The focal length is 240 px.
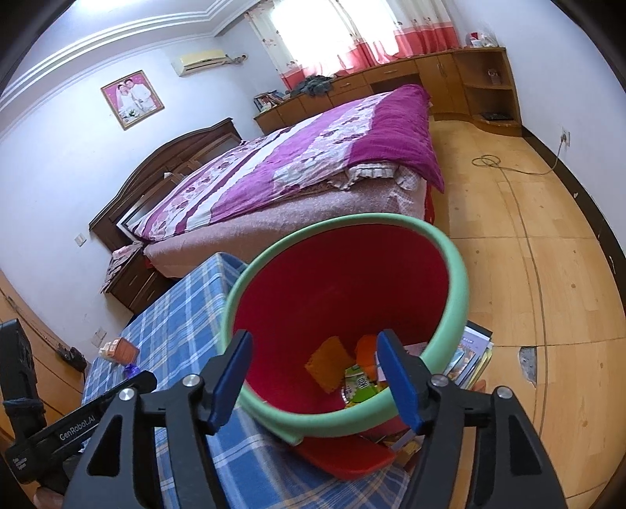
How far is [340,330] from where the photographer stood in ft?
1.307

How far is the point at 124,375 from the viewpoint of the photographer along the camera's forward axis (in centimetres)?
32.7

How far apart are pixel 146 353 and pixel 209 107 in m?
3.104

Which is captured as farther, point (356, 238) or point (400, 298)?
point (400, 298)

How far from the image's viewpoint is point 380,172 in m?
0.519

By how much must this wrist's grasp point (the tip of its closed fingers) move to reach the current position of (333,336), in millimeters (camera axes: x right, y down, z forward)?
(32, 72, 268)

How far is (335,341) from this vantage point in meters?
0.393

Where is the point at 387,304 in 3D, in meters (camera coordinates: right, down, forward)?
(0.112, 0.048, 0.350)

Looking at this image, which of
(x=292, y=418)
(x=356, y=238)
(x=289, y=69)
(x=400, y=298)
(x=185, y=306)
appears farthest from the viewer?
(x=289, y=69)

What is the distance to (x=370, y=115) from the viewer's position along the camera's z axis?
955 millimetres

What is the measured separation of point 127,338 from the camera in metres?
0.427

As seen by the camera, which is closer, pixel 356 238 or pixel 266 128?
pixel 356 238

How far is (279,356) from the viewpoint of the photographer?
317mm

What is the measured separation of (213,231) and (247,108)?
9.522 feet

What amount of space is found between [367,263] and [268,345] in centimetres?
16.9

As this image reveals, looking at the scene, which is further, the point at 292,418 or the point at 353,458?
the point at 353,458

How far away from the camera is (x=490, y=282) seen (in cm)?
69.9

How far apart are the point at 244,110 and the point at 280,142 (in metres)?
1.958

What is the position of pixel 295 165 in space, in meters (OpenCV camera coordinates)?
(-0.060, -0.340, 0.710)

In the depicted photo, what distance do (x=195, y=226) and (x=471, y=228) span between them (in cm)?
133.3

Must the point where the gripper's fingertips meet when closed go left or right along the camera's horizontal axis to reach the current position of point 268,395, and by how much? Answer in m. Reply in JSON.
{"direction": "left", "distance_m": 0.050}

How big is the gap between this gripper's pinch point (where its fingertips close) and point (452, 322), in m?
0.086

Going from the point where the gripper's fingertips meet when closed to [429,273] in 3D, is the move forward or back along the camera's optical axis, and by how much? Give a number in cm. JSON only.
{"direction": "forward", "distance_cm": 10.9}

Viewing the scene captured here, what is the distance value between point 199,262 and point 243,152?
1.395 metres

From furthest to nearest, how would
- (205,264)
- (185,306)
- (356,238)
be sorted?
1. (205,264)
2. (185,306)
3. (356,238)

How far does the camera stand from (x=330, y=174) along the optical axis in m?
0.614

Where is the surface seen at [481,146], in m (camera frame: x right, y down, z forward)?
(1.302, -0.983, 1.342)
